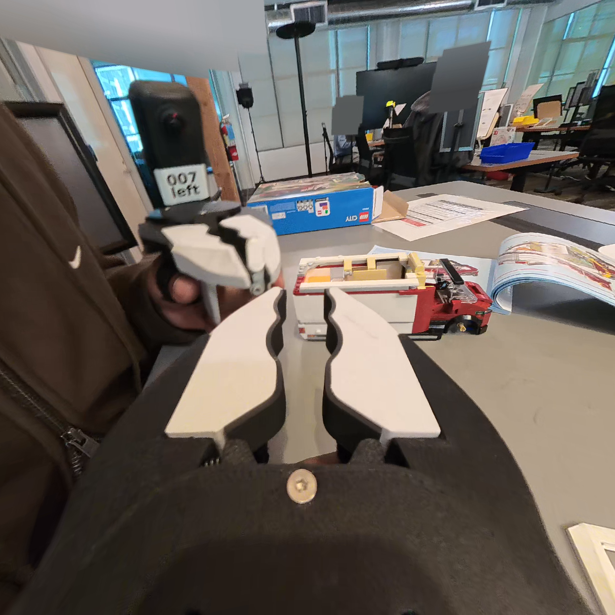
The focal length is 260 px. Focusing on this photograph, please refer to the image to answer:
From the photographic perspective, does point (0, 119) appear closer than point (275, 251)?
No

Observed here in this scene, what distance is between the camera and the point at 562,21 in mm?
4891

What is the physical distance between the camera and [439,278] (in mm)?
256

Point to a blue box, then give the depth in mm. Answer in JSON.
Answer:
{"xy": [316, 213], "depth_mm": 550}

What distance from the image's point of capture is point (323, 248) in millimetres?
489

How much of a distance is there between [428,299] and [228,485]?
225 mm

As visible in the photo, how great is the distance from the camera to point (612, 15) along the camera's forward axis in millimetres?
4355

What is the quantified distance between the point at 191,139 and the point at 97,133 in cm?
401.9

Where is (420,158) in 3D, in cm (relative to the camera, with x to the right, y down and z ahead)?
(87.0, -114.6, 198.7)

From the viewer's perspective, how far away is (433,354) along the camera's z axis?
0.240 metres

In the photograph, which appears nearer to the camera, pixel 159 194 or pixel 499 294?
pixel 159 194

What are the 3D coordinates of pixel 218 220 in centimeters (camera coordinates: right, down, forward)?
(-7.0, -6.8, 20.3)

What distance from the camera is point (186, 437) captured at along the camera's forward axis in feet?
0.205

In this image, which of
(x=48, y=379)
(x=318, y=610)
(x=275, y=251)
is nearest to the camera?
(x=318, y=610)

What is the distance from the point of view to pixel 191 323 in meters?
0.238

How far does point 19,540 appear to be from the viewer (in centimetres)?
15.2

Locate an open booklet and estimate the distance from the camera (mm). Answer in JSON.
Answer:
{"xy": [549, 266], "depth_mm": 255}

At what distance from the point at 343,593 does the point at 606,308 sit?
1.235 feet

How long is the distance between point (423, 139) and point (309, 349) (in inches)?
88.55
